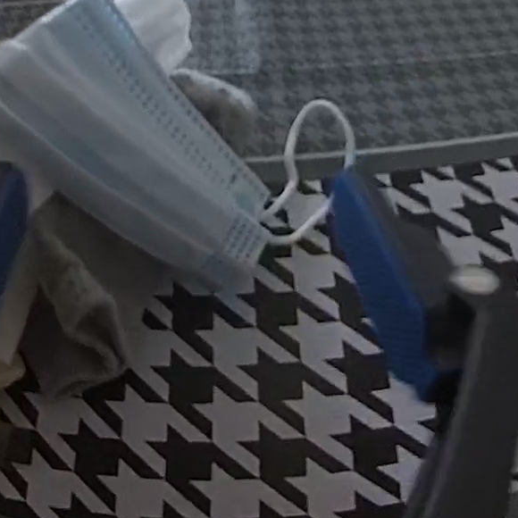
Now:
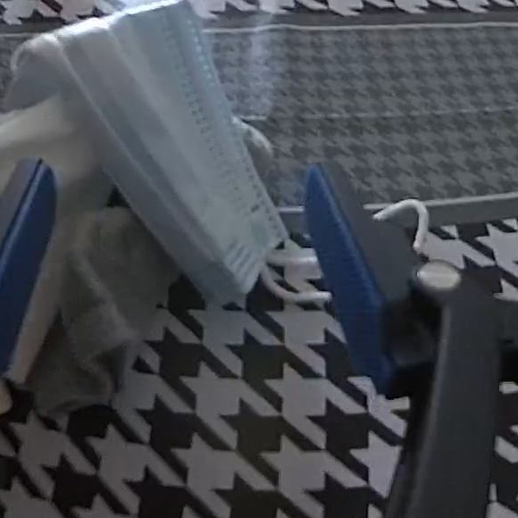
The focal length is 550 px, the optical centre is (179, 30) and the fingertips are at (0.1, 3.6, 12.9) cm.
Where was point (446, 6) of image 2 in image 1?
out of view
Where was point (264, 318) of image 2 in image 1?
[273, 265]
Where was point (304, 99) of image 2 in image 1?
[291, 51]
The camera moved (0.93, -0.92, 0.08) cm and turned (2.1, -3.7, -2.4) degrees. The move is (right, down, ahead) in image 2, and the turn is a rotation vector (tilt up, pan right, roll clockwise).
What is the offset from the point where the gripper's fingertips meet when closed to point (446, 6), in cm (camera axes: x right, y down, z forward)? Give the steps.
In image 1: out of view, so can't triangulate
Estimated depth ≈ 26.2 cm
Right of the camera ≈ 13.9 cm
Down from the camera ≈ -1.2 cm
From the fingertips = (right, down, depth) - fingertips = (13.9, -1.2, 26.2) - (0.1, 3.6, 12.9) = (13.8, -4.8, 13.3) cm
Between the fingers? no
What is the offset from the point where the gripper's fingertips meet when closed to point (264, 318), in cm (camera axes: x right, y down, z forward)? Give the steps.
In image 1: (273, 265)
Lens distortion: too large to triangulate
Estimated depth ≈ 15.0 cm
Right of the camera ≈ 2.6 cm
Down from the camera ≈ 8.8 cm
From the fingertips = (right, down, depth) - fingertips = (2.6, 8.8, 15.0) - (0.1, 3.6, 12.9) = (2.5, 5.2, 2.1) cm
Between the fingers? no
